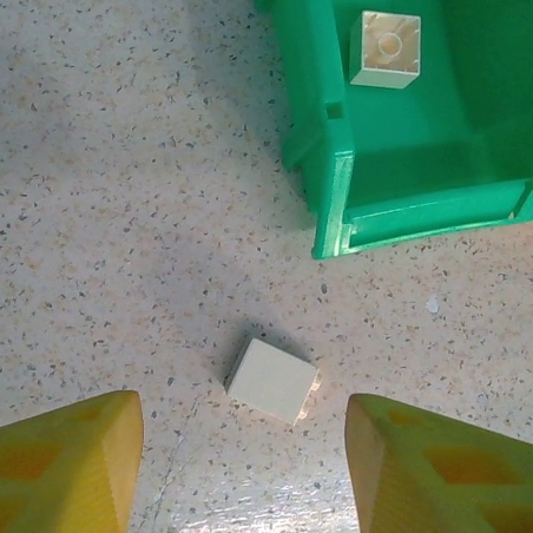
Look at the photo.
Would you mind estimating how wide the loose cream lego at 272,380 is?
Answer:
4.1cm
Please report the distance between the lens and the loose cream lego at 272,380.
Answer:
22.9cm
